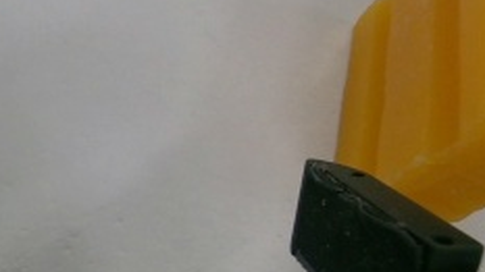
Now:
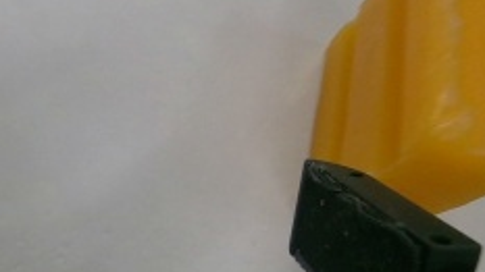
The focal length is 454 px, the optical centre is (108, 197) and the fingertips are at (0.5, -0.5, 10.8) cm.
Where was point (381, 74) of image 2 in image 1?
[429, 48]
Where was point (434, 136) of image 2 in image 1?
out of view
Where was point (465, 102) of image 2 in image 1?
out of view
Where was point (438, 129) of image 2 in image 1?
out of view
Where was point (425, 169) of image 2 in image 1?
out of view
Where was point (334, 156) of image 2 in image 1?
[367, 143]
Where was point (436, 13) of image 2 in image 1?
out of view
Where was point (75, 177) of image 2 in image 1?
[84, 162]
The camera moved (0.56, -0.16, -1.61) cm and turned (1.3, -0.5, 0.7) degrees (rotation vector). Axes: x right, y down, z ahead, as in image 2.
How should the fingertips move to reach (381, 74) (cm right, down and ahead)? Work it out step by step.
In image 1: (429, 48)
Lens distortion: small
Without the rotation = (429, 48) rotated by (-1.3, 0.5, -0.7) degrees = (431, 55)
Shift in x = 431 − 381 = 50 px
Pixels from centre = 431 − 108 = 323 px
Depth = (focal length × move right − pixels from centre × move ahead) ÷ shift = (454 × 0.56 − 323 × (-1.61)) ÷ 50 = (254.24 − (-520.03)) ÷ 50 = 774.27 ÷ 50 = 15.5 cm
Right of the camera = (x − centre x) × depth ÷ focal length = (381 − 108) × 15.5 ÷ 454 = 9.3 cm
Down from the camera = (y − centre y) × depth ÷ focal length = (74 − 197) × 15.5 ÷ 454 = -4.2 cm
Offset = (right, down, depth) − fingertips = (9.3, -4.2, 15.5) − (0.5, -0.5, 10.8) = (8.8, -3.7, 4.7) cm
Between the fingers? no
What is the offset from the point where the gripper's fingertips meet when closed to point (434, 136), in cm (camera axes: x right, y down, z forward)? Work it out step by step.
In image 1: out of view, so can't triangulate
Depth ≈ 12.0 cm
Right of the camera = (x − centre x) × depth ÷ focal length = (434 − 108) × 12.0 ÷ 454 = 8.6 cm
Down from the camera = (y − centre y) × depth ÷ focal length = (136 − 197) × 12.0 ÷ 454 = -1.6 cm
Offset = (right, down, depth) − fingertips = (8.6, -1.6, 12.0) − (0.5, -0.5, 10.8) = (8.1, -1.1, 1.2) cm
Between the fingers? no
